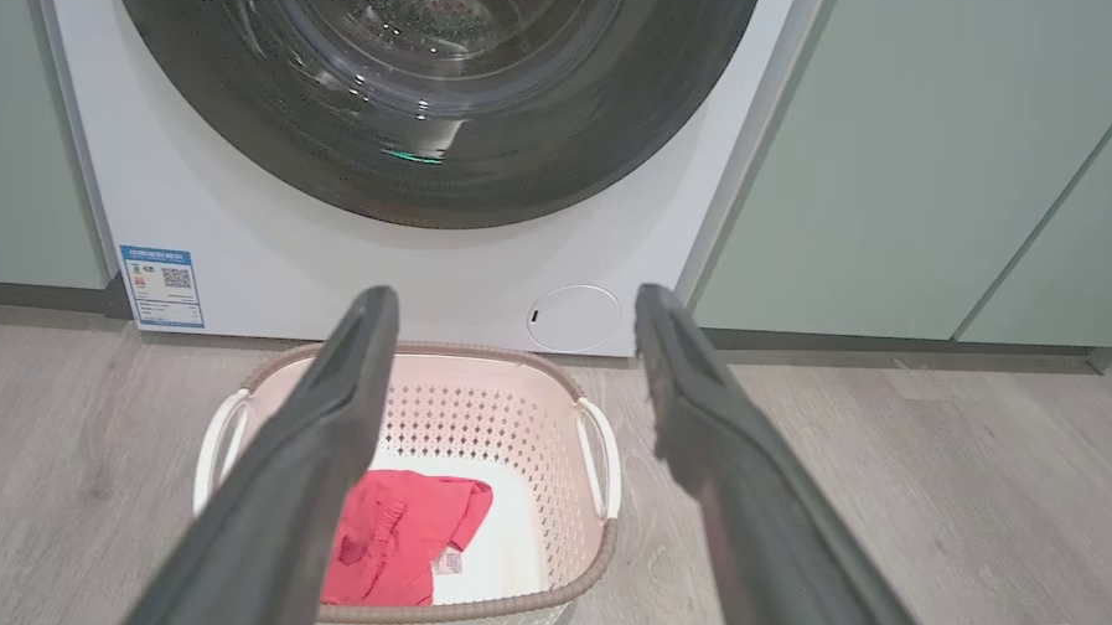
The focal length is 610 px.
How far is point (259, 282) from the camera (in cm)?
63.8
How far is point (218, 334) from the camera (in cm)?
67.7
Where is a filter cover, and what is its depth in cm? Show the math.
Location: (577, 318)
Endpoints: (528, 318), (619, 318)
Apparent span = 619 - 528 = 91 px
Actual span: about 10.8 cm
Distance = focal length * actual span / apparent span = 610 * 10.8 / 91 = 72.4 cm
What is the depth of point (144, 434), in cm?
59.7
